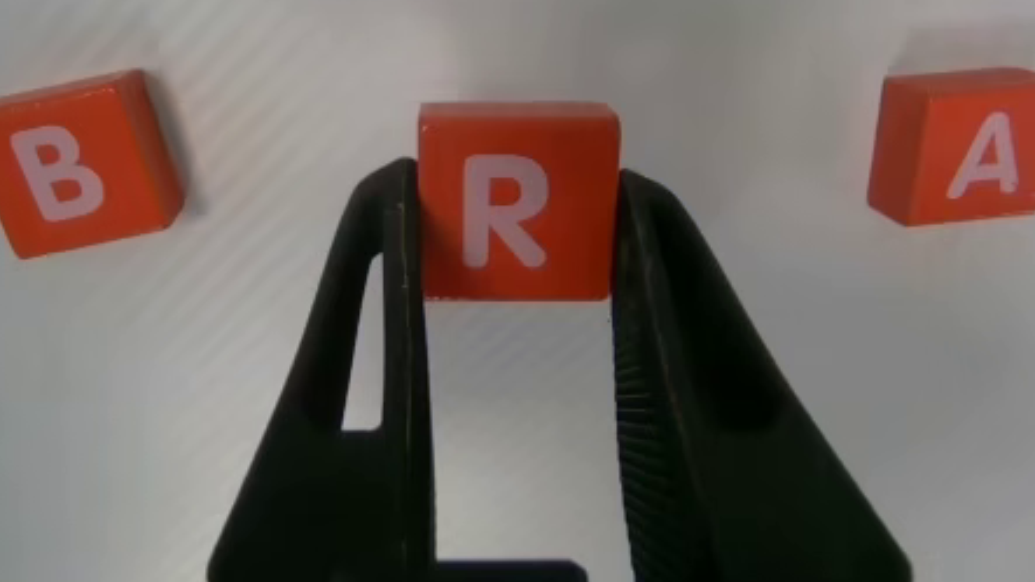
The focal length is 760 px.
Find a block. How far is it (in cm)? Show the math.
Position in the image: (517, 157)
Edge pixels: (519, 104), (519, 300)
Size in pixels = 300 - 104 = 196 px
Physical size ≈ 3.1 cm
Depth = focal length × physical size / size in pixels = 760 × 3.1 / 196 = 12.0 cm
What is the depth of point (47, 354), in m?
0.166
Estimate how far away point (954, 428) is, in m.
0.196
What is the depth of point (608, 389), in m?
0.182
